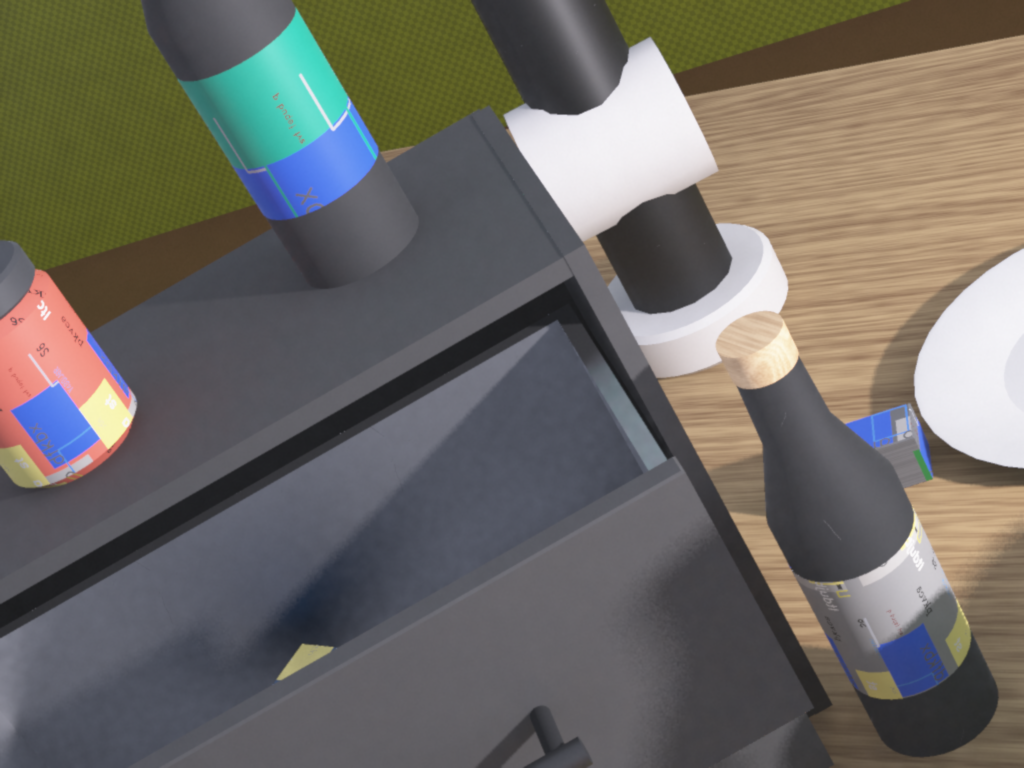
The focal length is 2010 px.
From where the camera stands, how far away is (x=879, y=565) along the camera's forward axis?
2.831 feet

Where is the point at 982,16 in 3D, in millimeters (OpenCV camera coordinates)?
(782, -611, 3349)

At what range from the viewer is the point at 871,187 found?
133.6 centimetres

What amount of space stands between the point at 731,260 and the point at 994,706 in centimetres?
42.2

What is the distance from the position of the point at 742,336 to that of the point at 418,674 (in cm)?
21.3

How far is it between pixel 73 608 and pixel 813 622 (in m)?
0.378

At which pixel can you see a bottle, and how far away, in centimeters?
(859, 553), 85.8 centimeters

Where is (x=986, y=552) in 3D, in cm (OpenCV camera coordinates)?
(23.9, 8.5, 101.3)

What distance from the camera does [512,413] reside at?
2.914ft

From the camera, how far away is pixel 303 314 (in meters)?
0.907

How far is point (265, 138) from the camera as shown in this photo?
869mm

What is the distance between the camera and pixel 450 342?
0.843 m

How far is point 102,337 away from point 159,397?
9.5 cm

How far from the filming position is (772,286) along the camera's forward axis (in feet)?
4.125

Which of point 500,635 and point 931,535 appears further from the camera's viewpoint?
point 931,535

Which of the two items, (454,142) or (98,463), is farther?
(454,142)

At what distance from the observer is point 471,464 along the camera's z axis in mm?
895

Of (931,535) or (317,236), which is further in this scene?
(931,535)
